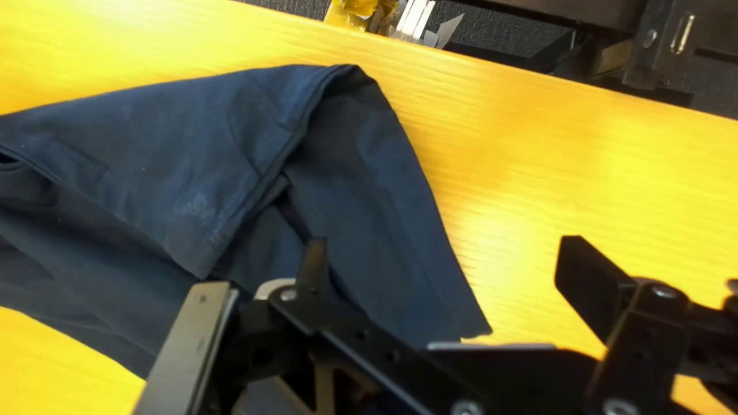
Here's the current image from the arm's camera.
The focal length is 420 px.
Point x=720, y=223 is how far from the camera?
25.9cm.
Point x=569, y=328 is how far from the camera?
27.8cm.
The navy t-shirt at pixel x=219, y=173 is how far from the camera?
24.0cm.
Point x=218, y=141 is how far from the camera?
24.3cm.
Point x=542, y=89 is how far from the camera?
25.6cm.
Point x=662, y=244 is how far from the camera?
26.4cm.
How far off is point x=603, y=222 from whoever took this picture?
It's 26.5cm away.
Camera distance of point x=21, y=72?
Point x=21, y=72 sits about 28.3cm away.
